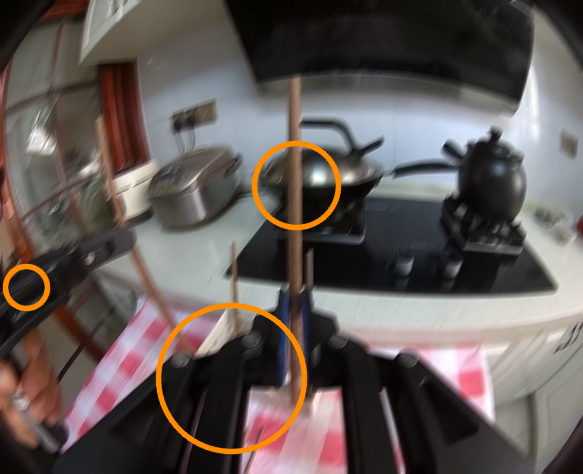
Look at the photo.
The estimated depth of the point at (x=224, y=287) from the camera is 41.9 cm.
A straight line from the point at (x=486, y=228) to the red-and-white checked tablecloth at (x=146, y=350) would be 84.4 cm long.
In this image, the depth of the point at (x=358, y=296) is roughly 36.4 cm.
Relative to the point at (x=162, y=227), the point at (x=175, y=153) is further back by 21.7 cm.
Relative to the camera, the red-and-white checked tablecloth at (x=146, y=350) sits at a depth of 38.5 cm.
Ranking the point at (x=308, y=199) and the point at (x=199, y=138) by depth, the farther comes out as the point at (x=199, y=138).
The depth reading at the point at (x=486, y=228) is 39.2 cm.
